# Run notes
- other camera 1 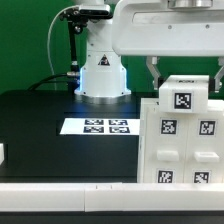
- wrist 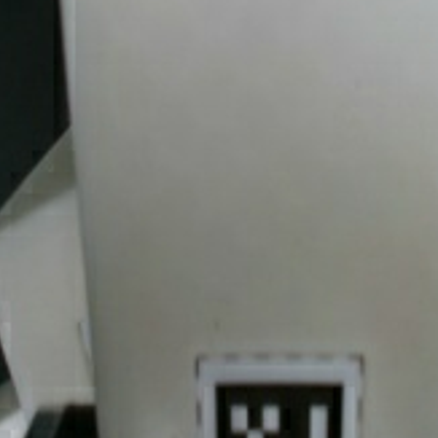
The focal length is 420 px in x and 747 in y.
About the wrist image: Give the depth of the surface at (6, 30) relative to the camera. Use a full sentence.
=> Seen from the camera, the surface at (6, 30) lies at a depth of 22.1 cm.
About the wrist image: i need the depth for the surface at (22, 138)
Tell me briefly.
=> The surface at (22, 138) is at a depth of 23.1 cm.
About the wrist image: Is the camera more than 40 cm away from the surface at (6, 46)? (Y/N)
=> N
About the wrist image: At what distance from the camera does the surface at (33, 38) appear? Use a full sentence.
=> Relative to the camera, the surface at (33, 38) sits at a depth of 22.1 cm.
